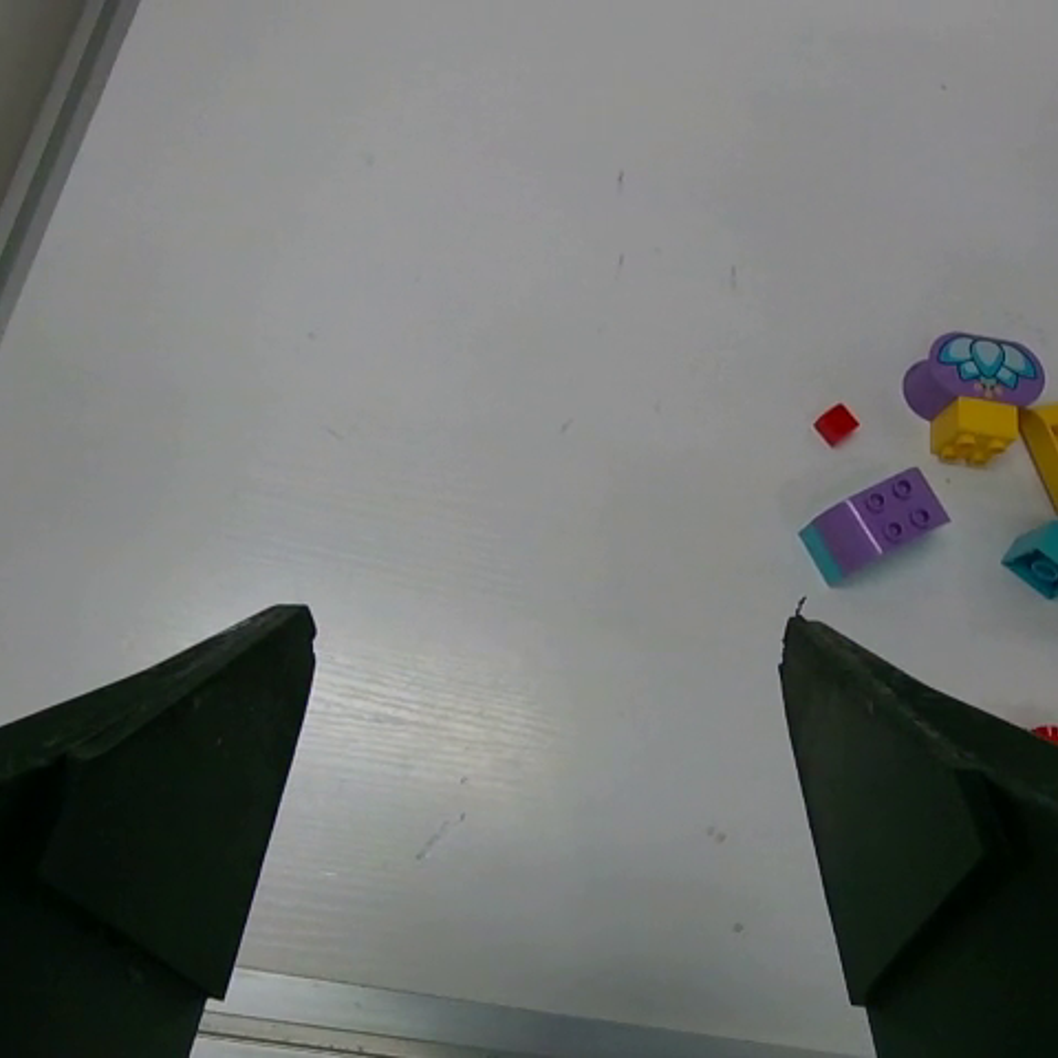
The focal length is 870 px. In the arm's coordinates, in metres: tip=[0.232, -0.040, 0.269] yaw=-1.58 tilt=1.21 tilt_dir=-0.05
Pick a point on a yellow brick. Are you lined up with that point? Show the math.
Yellow brick: at (970, 430)
Spot straight below the gripper: (501, 756)
Offset right in the image ≈ 0.230 m
Offset up in the image ≈ 0.159 m
Image right, in the arm's axes = (cos(yaw), sin(yaw)) = (cos(-1.58), sin(-1.58)) = (-0.009, -1.000)
Image up, in the arm's axes = (-sin(yaw), cos(yaw)) = (1.000, -0.009)
Move = offset right × image right + offset up × image up = 0.230 × (-0.009, -1.000) + 0.159 × (1.000, -0.009) = (0.157, -0.231) m
Target = tip + move = (0.232, -0.040) + (0.157, -0.231) = (0.389, -0.271) m
Length of the move = √(0.157² + (-0.231)²) = 0.279 m
Lined up (within 0.02 m)? 0.279 ≥ 0.02, so no
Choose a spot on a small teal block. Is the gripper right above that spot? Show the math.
Small teal block: at (1050, 556)
Spot straight below the gripper: (501, 756)
Offset right in the image ≈ 0.261 m
Offset up in the image ≈ 0.094 m
Image right, in the arm's axes = (cos(yaw), sin(yaw)) = (cos(-1.58), sin(-1.58)) = (-0.009, -1.000)
Image up, in the arm's axes = (-sin(yaw), cos(yaw)) = (1.000, -0.009)
Move = offset right × image right + offset up × image up = 0.261 × (-0.009, -1.000) + 0.094 × (1.000, -0.009) = (0.092, -0.262) m
Target = tip + move = (0.232, -0.040) + (0.092, -0.262) = (0.324, -0.302) m
Length of the move = √(0.092² + (-0.262)²) = 0.278 m
Lined up (within 0.02 m)? 0.278 ≥ 0.02, so no
